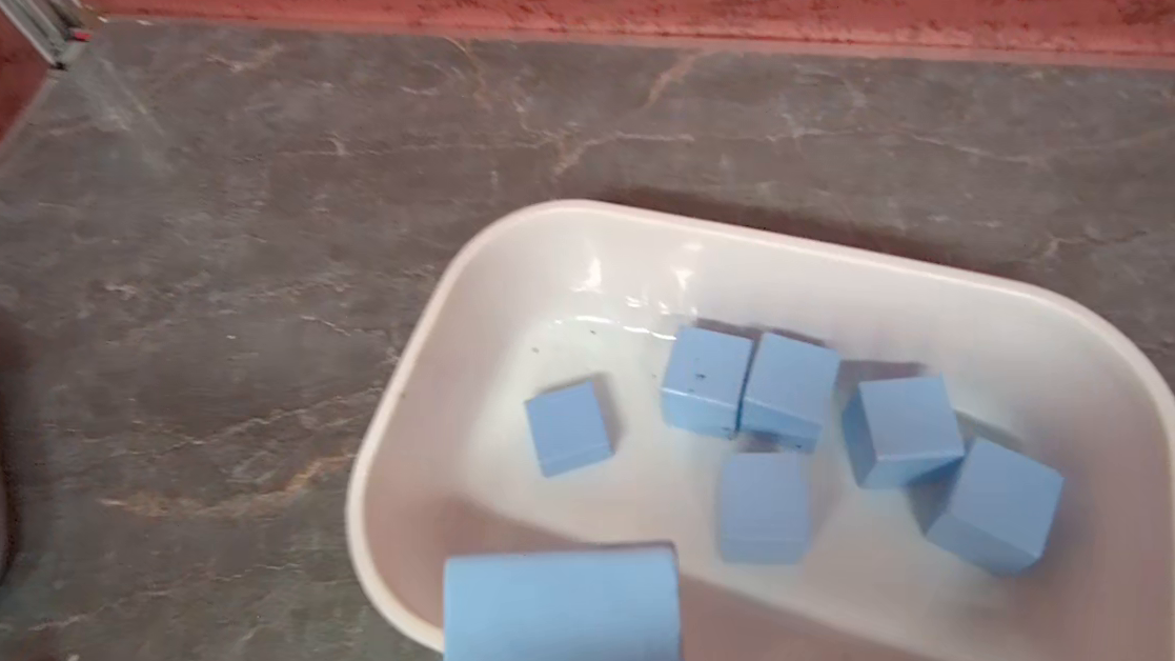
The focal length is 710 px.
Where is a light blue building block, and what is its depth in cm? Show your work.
Pixel: (993, 516)
Edges: (974, 563), (1022, 454)
Apparent size = sqrt((1022 - 974)^2 + (563 - 454)^2) = 119 px
Real size: about 3.8 cm
Distance from the camera = focal length * real size / apparent size = 710 * 3.8 / 119 = 22.7 cm
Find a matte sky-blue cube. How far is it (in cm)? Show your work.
Pixel: (712, 358)
Edges: (665, 373), (743, 389)
Apparent size = sqrt((743 - 665)^2 + (389 - 373)^2) = 80 px
Real size: about 3.0 cm
Distance from the camera = focal length * real size / apparent size = 710 * 3.0 / 80 = 26.6 cm
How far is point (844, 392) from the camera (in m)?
0.290
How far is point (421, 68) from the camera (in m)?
0.437
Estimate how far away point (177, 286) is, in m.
0.388
